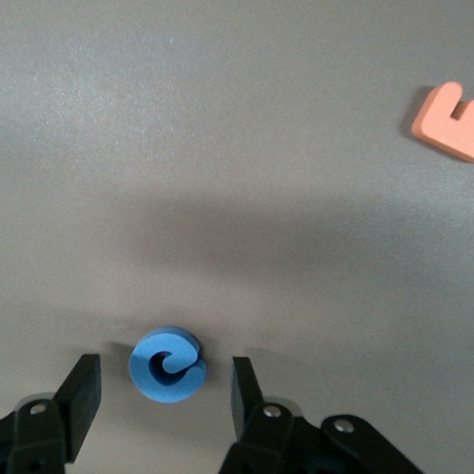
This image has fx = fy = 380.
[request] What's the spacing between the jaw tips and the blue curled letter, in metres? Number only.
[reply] 0.010
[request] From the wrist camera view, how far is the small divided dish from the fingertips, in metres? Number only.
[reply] Not found
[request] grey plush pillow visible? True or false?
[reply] False
